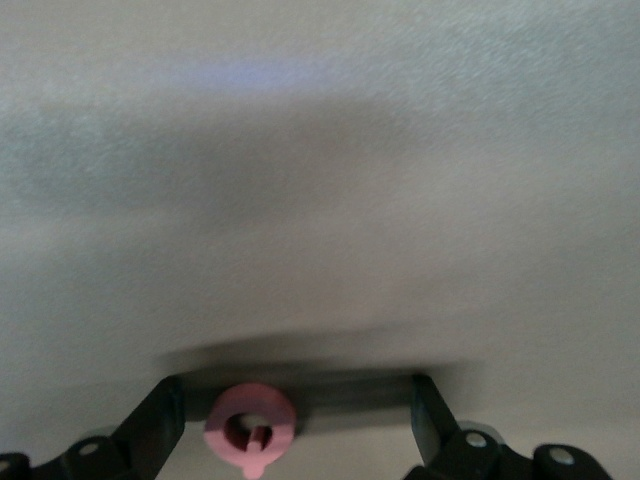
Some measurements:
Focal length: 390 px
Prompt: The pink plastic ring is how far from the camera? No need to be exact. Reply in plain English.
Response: Estimated at 14 cm.

